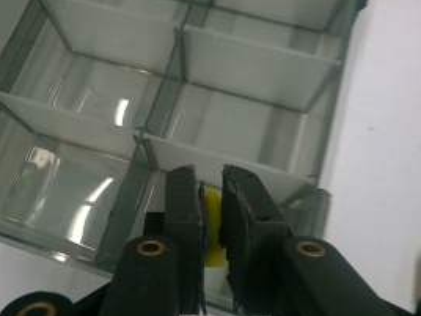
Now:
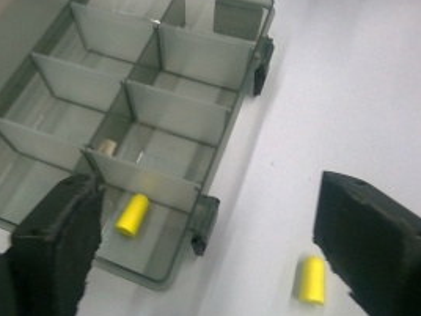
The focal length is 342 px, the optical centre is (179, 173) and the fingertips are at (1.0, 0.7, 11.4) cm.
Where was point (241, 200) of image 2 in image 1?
[336, 180]
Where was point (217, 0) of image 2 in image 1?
out of view
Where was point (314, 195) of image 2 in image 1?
out of view
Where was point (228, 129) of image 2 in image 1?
[334, 91]
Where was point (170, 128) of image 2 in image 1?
[234, 87]
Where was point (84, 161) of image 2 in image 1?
[140, 148]
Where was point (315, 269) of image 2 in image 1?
out of view
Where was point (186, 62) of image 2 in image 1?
out of view
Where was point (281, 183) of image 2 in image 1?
[387, 155]
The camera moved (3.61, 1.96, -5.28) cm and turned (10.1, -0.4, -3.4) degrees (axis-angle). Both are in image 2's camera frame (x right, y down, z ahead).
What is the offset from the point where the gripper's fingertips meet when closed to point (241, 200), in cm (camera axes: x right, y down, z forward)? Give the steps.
In image 1: (336, 180)
Lens distortion: small
Without the rotation = (336, 180) rotated by (-10.1, 0.4, 3.4) degrees = (340, 251)
Shift in x = 340 - 241 = 99 px
Pixels from centre = 340 - 179 = 161 px
Depth = (focal length · move right - pixels from centre · move ahead) / shift = (342 · 3.61 - 161 · (-5.28)) / 99 = (1234.62 - (-850.08)) / 99 = 2084.7 / 99 = 21.1 cm
Right of the camera = (x - centre x) · depth / focal length = (241 - 179) · 21.1 / 342 = 3.8 cm
Down from the camera = (y - centre y) · depth / focal length = (200 - 173) · 21.1 / 342 = 1.7 cm
From the fingertips = (right, down, depth) - fingertips = (3.8, 1.7, 21.1) - (1.0, 0.7, 11.4) = (2.8, 1.0, 9.7) cm
Between the fingers? no
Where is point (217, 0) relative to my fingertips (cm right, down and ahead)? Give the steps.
In image 1: out of view, so can't triangulate
Estimated depth ≈ 23.7 cm
Right of the camera = (x - centre x) · depth / focal length = (217 - 179) · 23.7 / 342 = 2.6 cm
Down from the camera = (y - centre y) · depth / focal length = (0 - 173) · 23.7 / 342 = -12.0 cm
From the fingertips = (right, down, depth) - fingertips = (2.6, -12.0, 23.7) - (1.0, 0.7, 11.4) = (1.6, -12.7, 12.3) cm
Between the fingers? no
